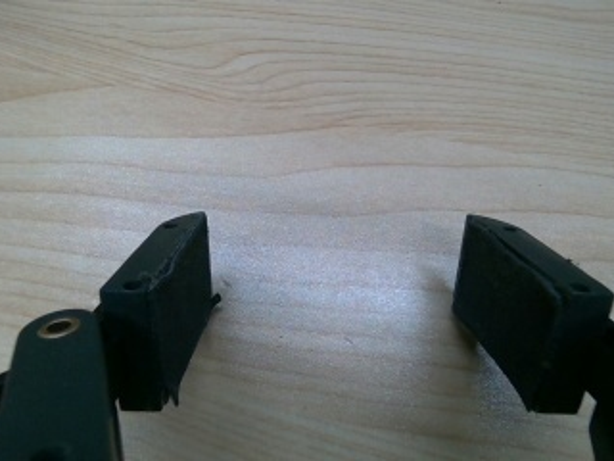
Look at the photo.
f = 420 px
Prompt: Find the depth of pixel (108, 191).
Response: Somewhere near 12.0 centimeters.

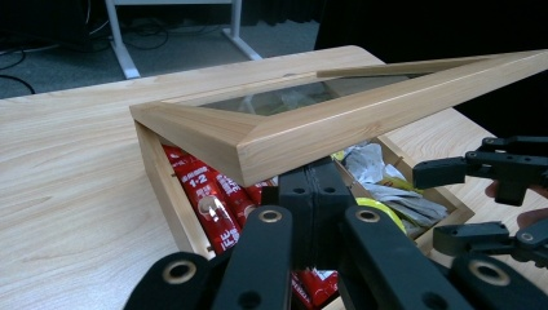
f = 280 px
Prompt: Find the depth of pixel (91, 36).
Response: Somewhere near 167.4 centimeters.

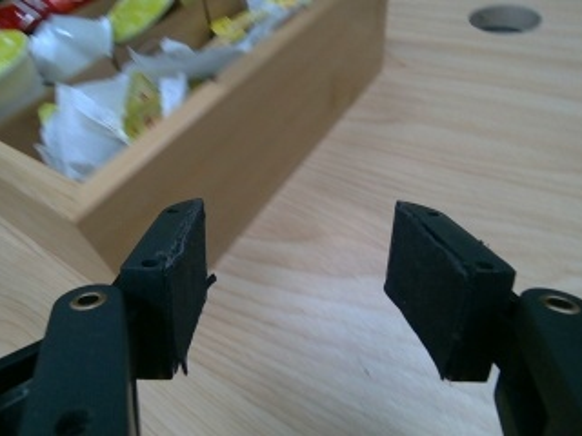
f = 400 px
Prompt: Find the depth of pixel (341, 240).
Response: Somewhere near 19.1 centimeters.

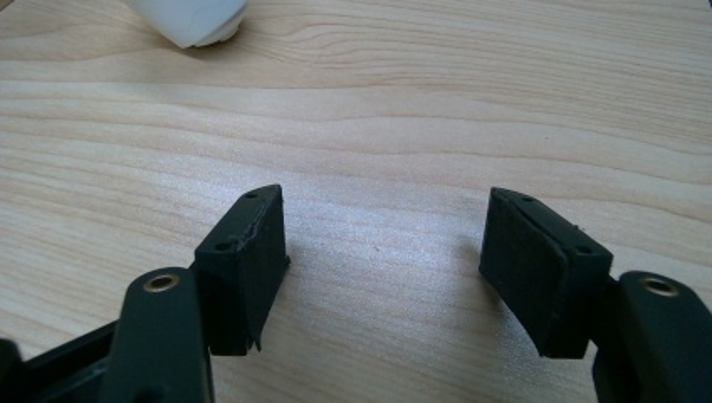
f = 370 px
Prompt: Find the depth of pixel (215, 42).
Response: Somewhere near 15.3 centimeters.

